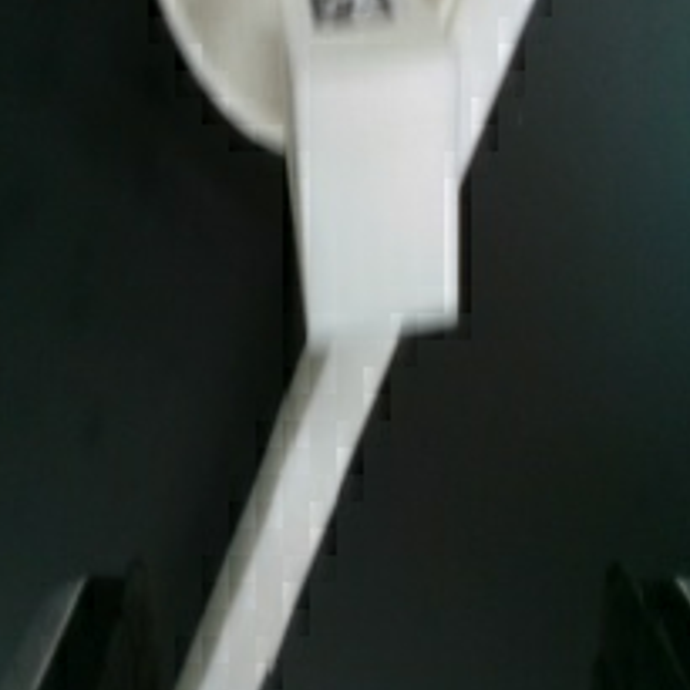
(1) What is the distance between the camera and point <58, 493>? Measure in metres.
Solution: 0.216 metres
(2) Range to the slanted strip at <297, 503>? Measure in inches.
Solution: 8.0 inches
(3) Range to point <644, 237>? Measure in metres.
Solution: 0.238 metres
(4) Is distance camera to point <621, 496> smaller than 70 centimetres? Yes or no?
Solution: Yes
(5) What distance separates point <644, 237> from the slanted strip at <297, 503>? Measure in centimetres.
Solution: 16.7 centimetres
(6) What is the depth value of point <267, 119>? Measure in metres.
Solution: 0.177 metres
